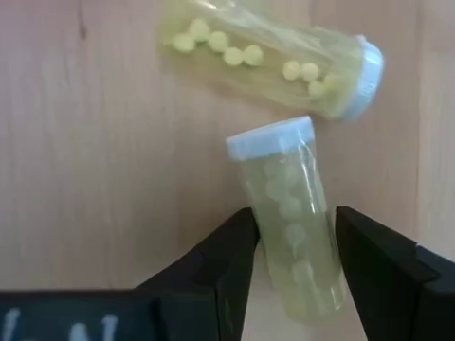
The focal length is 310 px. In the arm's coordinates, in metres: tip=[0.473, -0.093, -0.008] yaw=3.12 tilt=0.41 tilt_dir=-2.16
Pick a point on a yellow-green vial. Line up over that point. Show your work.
Yellow-green vial: at (288, 218)
Where the gripper would land: (297, 222)
Offset right in the image ≈ -0.007 m
Offset up in the image ≈ 0.005 m
Image right, in the arm's axes = (cos(yaw), sin(yaw)) = (cos(3.12), sin(3.12)) = (-1.000, 0.022)
Image up, in the arm's axes = (-sin(yaw), cos(yaw)) = (-0.022, -1.000)
Move = offset right × image right + offset up × image up = -0.007 × (-1.000, 0.022) + 0.005 × (-0.022, -1.000) = (0.007, -0.005) m
New position = tip + move = (0.473, -0.093) + (0.007, -0.005) = (0.480, -0.098) m
Length of the move = √(0.007² + (-0.005)²) = 0.009 m
Lined up before moving (within 0.02 m)? 0.009 < 0.02, so yes
